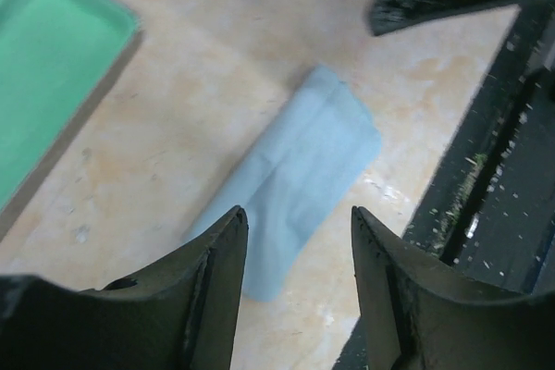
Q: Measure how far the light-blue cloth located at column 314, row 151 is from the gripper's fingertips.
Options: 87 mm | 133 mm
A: 87 mm
